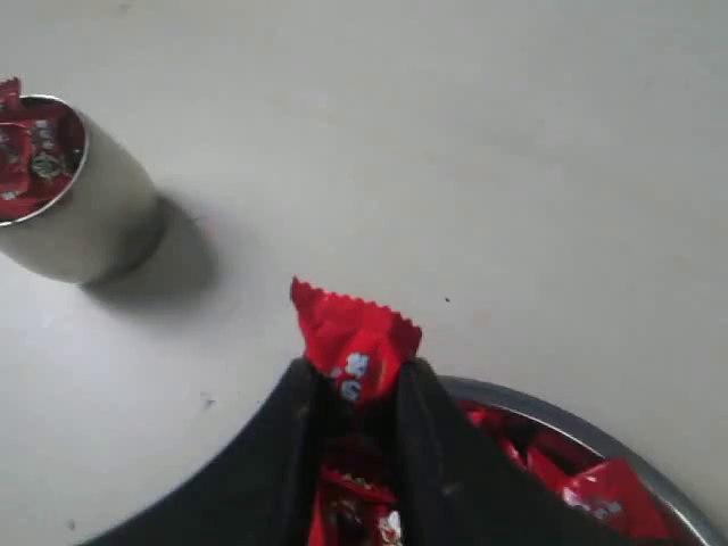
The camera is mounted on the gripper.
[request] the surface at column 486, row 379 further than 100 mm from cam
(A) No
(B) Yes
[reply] B
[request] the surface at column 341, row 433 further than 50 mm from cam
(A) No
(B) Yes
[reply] B
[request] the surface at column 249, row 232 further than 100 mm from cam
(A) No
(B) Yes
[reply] B
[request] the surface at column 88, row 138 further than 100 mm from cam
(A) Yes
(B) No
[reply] A
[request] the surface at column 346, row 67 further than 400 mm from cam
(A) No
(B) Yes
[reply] A
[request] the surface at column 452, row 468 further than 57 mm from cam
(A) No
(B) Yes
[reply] B
